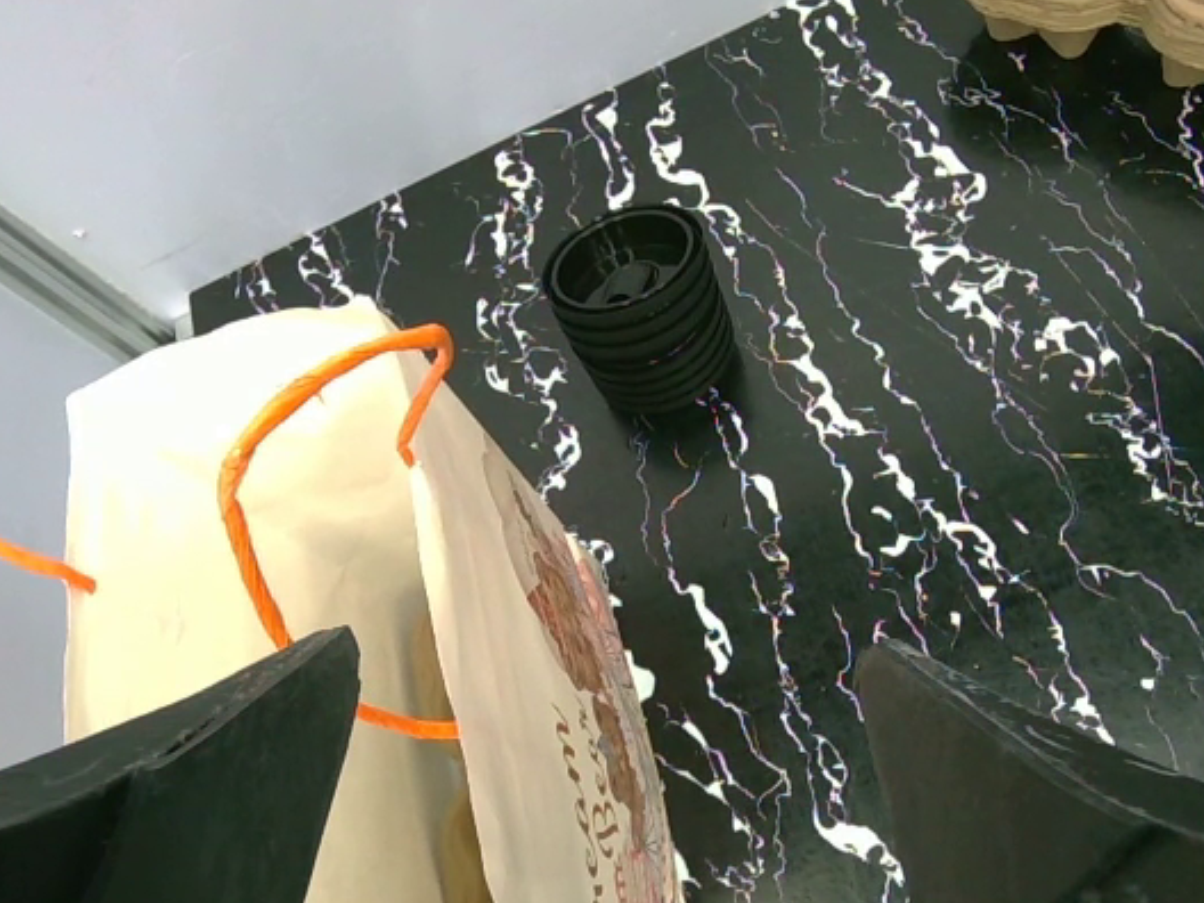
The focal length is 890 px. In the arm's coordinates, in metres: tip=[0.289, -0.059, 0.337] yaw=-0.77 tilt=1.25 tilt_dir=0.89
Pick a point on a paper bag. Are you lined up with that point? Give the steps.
Paper bag: at (372, 543)
Spot straight below the gripper: (786, 812)
Gap right in the picture ≈ -0.180 m
Gap up in the picture ≈ 0.119 m
Picture right, in the arm's axes = (cos(yaw), sin(yaw)) = (cos(-0.77), sin(-0.77)) = (0.718, -0.696)
Picture up, in the arm's axes = (-sin(yaw), cos(yaw)) = (0.696, 0.718)
Move = gap right · picture right + gap up · picture up = -0.180 · (0.718, -0.696) + 0.119 · (0.696, 0.718) = (-0.046, 0.211) m
Goal = tip + move = (0.289, -0.059) + (-0.046, 0.211) = (0.243, 0.152) m
Length of the move = √((-0.046)² + 0.211²) = 0.216 m
Lined up (within 0.02 m)? 0.216 ≥ 0.02, so no
